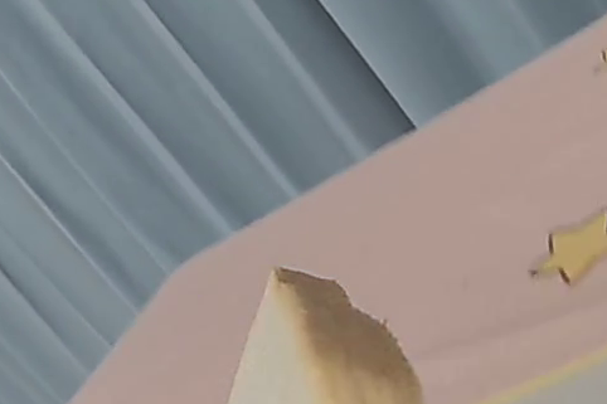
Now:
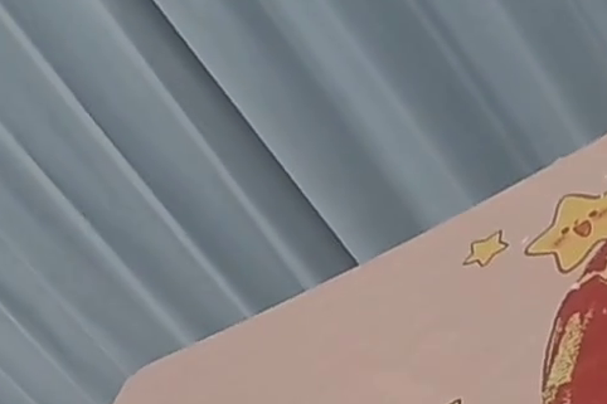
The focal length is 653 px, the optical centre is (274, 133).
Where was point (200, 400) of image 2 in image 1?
[247, 280]
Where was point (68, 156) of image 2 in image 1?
[135, 65]
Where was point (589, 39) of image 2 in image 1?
out of view
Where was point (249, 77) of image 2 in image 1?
out of view
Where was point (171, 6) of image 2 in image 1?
out of view
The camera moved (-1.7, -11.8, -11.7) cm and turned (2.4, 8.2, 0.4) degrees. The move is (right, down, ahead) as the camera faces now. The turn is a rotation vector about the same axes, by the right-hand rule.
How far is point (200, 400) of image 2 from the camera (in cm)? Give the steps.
Same point in image 1: (247, 280)
Lens distortion: too large to triangulate
Depth by eye ≈ 56.3 cm
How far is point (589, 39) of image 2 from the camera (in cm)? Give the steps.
Same point in image 1: out of view, so can't triangulate
Depth by eye ≈ 93.1 cm
